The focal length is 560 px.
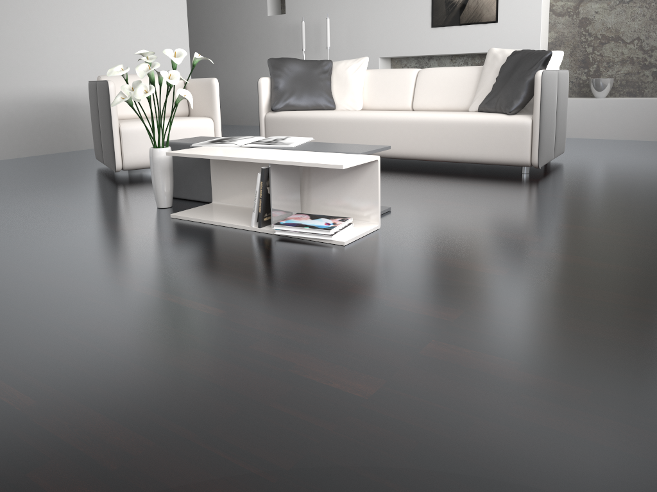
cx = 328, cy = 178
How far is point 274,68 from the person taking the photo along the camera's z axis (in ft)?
15.3

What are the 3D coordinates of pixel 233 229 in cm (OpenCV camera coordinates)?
(-41, 22, 245)

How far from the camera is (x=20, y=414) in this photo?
3.63 feet

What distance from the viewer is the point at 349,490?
2.90ft

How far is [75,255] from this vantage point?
2.13 m

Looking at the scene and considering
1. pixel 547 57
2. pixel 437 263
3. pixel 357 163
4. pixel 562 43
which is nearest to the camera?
pixel 437 263

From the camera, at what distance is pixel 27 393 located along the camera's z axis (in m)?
1.18

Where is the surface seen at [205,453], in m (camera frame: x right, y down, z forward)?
(-0.21, 0.48, 0.98)

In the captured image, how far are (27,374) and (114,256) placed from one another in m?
0.87

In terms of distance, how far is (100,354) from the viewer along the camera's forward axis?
4.42ft

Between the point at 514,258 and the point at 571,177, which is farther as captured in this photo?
the point at 571,177

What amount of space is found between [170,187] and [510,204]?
171 centimetres

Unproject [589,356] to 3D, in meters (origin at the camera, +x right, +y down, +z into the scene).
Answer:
(0.59, 0.41, 1.28)

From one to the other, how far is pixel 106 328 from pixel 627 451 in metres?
1.22

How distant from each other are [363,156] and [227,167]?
0.81 m

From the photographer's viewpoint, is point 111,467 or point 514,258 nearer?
point 111,467

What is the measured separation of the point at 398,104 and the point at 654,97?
268cm

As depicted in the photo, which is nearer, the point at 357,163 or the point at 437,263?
the point at 437,263

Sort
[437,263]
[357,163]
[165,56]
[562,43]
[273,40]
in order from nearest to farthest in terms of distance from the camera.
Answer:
1. [437,263]
2. [357,163]
3. [562,43]
4. [165,56]
5. [273,40]

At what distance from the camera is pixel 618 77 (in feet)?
18.2

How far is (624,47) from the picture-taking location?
18.0ft

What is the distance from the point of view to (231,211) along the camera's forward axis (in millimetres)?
2725

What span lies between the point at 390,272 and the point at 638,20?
15.8ft
